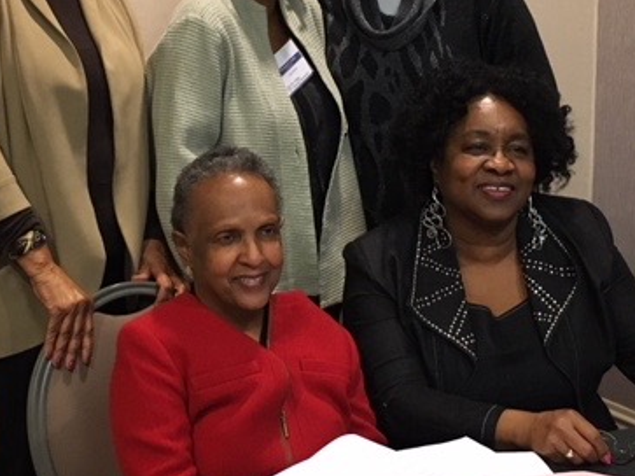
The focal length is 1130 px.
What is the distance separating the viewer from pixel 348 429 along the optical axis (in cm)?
185

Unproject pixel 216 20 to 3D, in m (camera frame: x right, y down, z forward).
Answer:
(-0.19, -0.41, 2.10)

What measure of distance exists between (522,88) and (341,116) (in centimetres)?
38

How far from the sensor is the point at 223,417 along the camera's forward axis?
5.59 feet

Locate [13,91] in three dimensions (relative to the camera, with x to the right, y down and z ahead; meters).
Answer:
(-0.54, -0.26, 1.99)

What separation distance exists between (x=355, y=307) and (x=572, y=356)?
395mm

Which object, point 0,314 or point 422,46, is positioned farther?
point 422,46

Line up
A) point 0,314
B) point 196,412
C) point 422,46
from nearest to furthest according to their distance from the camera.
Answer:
point 196,412 < point 0,314 < point 422,46

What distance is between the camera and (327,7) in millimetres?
2423

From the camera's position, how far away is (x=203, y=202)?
5.86 feet

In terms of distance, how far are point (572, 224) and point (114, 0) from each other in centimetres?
99

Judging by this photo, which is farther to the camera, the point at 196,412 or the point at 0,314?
the point at 0,314

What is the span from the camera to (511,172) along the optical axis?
2.04 meters

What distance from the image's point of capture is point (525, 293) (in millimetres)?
2050

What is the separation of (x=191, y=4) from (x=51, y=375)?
2.44 ft

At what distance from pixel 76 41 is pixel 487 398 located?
3.23 feet

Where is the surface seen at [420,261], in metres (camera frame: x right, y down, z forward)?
(0.19, 0.04, 2.05)

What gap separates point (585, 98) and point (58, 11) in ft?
6.78

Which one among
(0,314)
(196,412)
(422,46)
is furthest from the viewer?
(422,46)

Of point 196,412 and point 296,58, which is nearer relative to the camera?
point 196,412

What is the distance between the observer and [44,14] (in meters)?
2.02

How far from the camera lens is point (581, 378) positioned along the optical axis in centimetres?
203

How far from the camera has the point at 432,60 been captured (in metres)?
2.38
